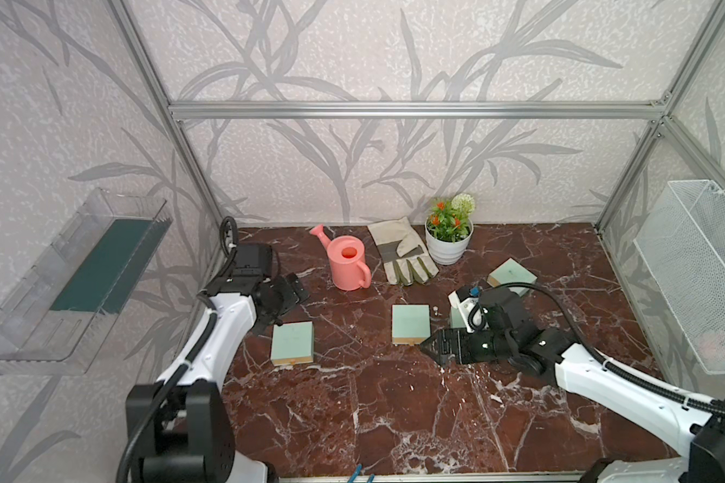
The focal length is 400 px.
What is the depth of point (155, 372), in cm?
94.2
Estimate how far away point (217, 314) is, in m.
0.563
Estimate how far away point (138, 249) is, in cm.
68.8
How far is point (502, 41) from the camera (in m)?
0.869
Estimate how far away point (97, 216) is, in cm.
76.6
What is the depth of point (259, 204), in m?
1.216
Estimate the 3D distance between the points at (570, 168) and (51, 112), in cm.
116.3
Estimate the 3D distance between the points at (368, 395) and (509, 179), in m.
0.712
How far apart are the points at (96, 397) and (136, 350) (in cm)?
13.2
